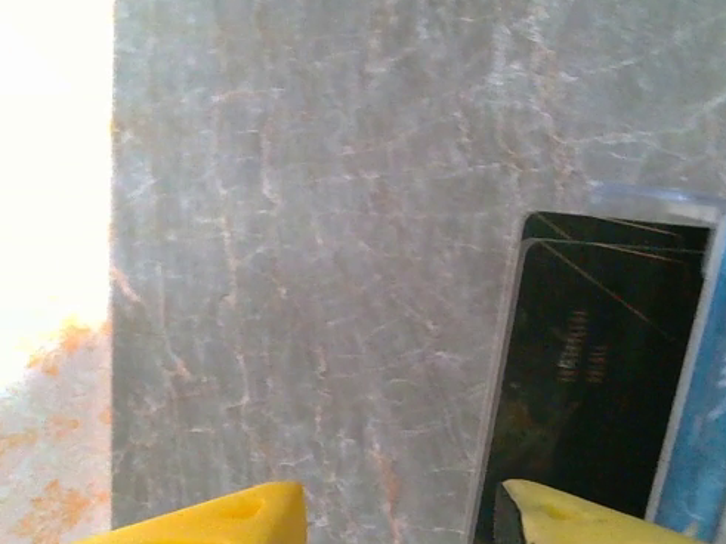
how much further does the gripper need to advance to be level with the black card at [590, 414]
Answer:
0.026 meters along the approach axis.
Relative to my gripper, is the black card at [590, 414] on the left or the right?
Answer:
Right.
